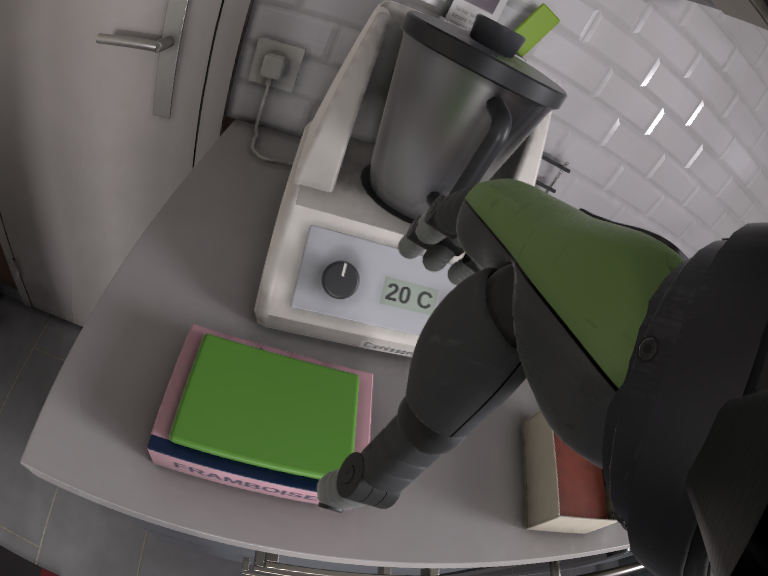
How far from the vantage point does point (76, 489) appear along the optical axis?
21.5 centimetres

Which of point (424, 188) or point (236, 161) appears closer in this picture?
point (424, 188)

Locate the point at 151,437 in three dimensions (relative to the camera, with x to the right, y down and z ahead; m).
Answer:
(-0.169, 0.109, 0.240)

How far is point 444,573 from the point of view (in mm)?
662

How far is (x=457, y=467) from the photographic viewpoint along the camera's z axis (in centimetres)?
36.6

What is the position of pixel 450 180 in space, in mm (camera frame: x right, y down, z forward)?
(67, -108, 385)

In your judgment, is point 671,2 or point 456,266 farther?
point 671,2

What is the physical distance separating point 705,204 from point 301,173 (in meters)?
0.920

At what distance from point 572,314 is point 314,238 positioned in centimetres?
33.1

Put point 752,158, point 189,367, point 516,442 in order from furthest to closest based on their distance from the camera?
point 752,158 > point 516,442 > point 189,367

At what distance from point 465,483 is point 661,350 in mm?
365

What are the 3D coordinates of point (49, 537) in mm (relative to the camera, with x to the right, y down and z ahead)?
(-936, 698, 668)

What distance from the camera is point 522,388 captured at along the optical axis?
473 millimetres

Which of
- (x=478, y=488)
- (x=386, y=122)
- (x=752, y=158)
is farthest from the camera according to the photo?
(x=752, y=158)

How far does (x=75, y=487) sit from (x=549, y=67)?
0.824m

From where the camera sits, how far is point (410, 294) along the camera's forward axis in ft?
1.326

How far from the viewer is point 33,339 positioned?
3.302ft

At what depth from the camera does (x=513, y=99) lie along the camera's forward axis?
0.305 metres

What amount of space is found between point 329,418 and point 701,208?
959 mm

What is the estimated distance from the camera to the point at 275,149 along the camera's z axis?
0.628 m

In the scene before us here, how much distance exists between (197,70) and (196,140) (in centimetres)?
14.7

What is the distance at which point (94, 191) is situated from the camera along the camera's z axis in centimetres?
74.4
